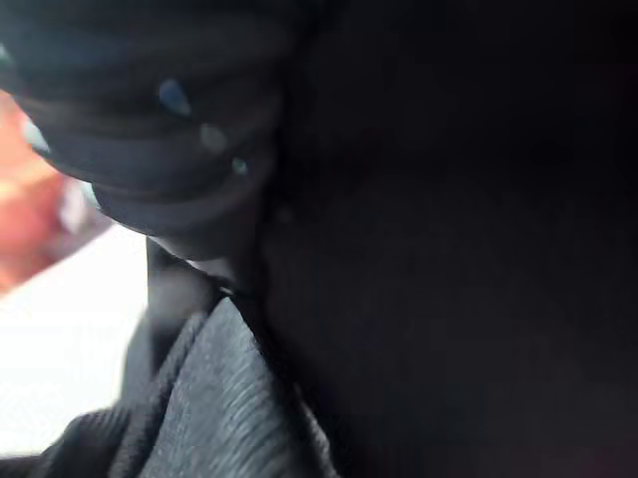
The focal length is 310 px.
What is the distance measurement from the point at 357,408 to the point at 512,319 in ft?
0.114

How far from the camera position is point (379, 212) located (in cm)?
6.6

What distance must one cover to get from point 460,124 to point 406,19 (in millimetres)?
25

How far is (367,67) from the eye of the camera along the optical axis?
67mm

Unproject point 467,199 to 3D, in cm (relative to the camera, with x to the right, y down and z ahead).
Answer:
(3.2, -1.1, 6.3)

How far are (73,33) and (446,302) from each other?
0.246 feet

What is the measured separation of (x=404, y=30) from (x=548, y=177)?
4.1 cm

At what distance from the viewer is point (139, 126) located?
59mm

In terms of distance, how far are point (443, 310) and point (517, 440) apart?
0.091 ft

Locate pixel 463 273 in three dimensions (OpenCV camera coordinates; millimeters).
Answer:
(30, 4, 61)

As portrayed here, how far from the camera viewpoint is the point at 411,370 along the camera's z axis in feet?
0.204

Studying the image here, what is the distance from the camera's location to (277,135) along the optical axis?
0.239ft

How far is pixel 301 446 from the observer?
2.04 inches

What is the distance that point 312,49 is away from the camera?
0.067 metres

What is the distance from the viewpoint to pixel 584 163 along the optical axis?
0.176 feet

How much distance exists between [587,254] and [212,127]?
7.2 cm

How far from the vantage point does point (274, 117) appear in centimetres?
7.0

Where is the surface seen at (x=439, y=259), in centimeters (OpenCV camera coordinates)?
(2.5, 0.1, 6.0)
